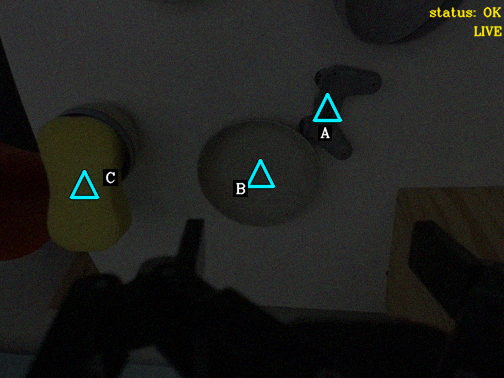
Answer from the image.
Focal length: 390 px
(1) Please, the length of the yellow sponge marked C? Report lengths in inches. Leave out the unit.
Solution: 8.9
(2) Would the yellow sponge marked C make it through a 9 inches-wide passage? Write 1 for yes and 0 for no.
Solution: 1
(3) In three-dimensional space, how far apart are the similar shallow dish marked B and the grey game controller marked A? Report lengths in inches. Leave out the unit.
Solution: 7.2
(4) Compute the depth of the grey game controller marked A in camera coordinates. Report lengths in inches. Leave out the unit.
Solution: 24.8
